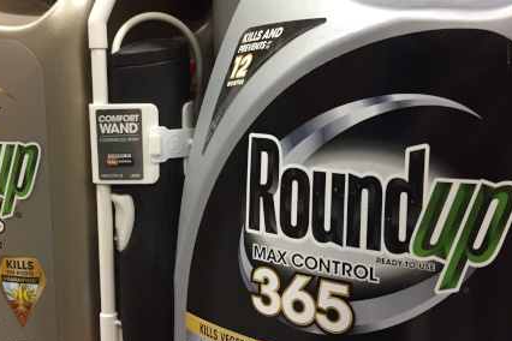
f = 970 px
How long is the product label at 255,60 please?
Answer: ~8.9 cm
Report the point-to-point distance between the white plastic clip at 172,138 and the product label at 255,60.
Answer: ~8.1 cm
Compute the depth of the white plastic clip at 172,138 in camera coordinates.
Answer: ~55.3 cm
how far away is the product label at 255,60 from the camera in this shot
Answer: ~49.7 cm
